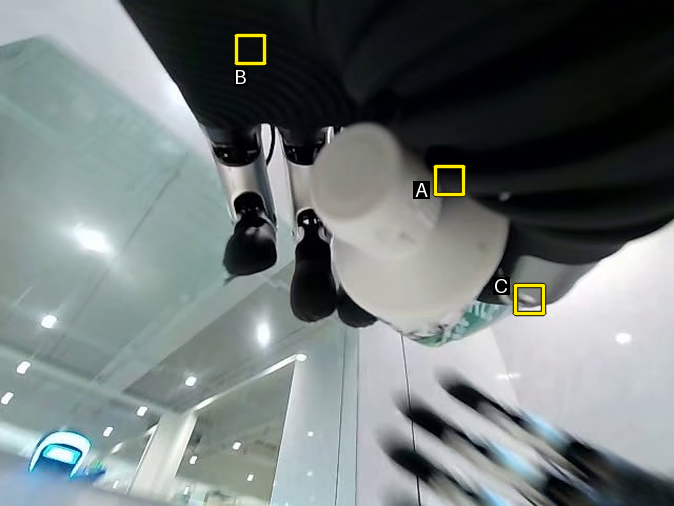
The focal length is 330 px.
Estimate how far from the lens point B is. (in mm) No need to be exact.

63 millimeters

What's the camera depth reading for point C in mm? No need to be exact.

89 millimeters

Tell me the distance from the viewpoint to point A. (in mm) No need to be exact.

65 millimeters

